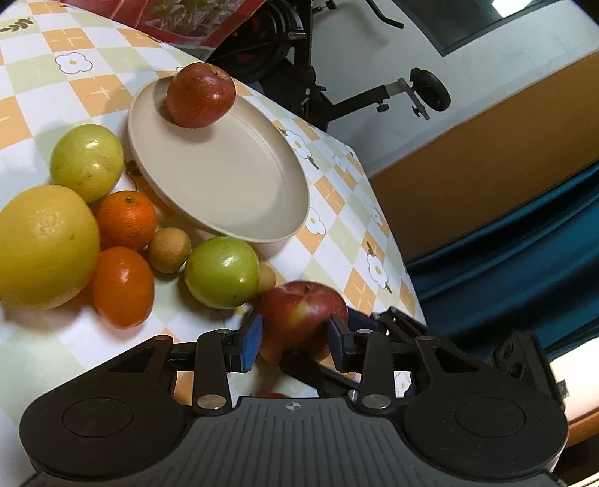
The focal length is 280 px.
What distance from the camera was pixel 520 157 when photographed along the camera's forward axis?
0.59 meters

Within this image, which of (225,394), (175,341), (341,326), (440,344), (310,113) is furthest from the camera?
(310,113)

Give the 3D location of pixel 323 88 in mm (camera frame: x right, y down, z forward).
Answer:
(107, -604, 897)

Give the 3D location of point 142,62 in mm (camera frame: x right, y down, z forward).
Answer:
(-166, -209, 220)

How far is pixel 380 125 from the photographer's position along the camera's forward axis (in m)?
1.25

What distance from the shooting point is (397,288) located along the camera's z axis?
1.400 feet

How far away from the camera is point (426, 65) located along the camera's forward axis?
3.284ft

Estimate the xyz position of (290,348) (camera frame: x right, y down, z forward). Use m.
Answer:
(-0.002, 0.057, 0.160)

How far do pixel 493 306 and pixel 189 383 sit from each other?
2.296ft

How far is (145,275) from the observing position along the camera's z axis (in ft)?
0.42

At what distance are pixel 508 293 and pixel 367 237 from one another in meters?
0.45

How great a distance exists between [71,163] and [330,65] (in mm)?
1424

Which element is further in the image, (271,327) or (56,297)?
(271,327)

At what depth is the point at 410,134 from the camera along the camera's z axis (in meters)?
1.22

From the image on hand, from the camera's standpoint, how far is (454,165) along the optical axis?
71.2 centimetres

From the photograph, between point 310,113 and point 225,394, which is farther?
point 310,113

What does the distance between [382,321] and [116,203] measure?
8.33 inches

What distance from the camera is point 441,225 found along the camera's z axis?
0.81 metres

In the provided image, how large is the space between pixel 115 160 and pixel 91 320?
88 mm

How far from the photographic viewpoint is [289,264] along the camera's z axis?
0.854 feet

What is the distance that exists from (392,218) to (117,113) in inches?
32.90

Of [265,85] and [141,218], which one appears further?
[265,85]

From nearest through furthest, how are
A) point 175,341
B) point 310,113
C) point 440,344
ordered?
point 440,344 → point 175,341 → point 310,113
